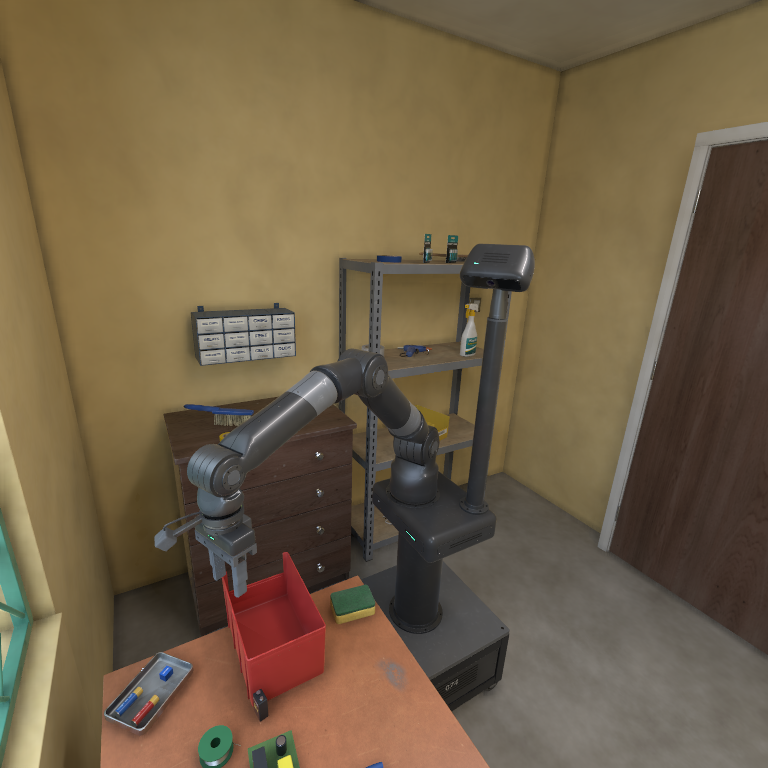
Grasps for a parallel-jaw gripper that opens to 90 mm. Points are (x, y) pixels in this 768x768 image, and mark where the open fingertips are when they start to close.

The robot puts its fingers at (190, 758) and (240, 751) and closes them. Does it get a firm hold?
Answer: Yes

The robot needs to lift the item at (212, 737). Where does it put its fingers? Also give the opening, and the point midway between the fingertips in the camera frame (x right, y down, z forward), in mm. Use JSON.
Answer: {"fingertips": [[192, 761], [239, 739]], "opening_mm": 74, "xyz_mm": [-282, 617, 717]}

